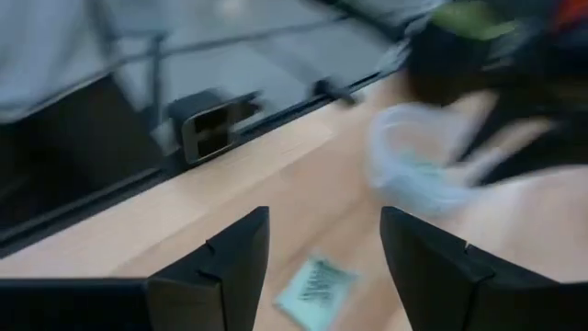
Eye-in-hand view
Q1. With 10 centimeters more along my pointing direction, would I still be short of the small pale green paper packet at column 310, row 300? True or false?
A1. False

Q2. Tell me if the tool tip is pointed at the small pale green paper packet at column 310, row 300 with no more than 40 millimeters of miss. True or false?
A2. False

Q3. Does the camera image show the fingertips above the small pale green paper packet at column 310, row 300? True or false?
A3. True

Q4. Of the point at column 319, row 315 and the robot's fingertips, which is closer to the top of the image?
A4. The robot's fingertips

